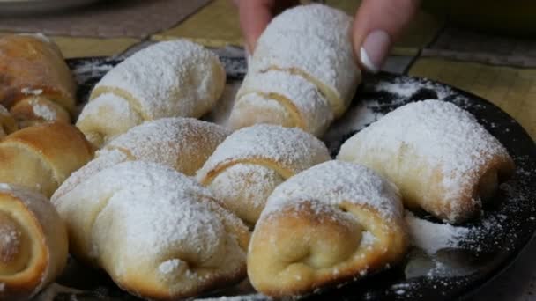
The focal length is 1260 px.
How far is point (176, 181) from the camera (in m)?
0.564
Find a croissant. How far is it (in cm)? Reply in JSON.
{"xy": [433, 158], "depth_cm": 59.8}
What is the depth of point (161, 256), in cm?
53.3
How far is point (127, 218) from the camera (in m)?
0.547
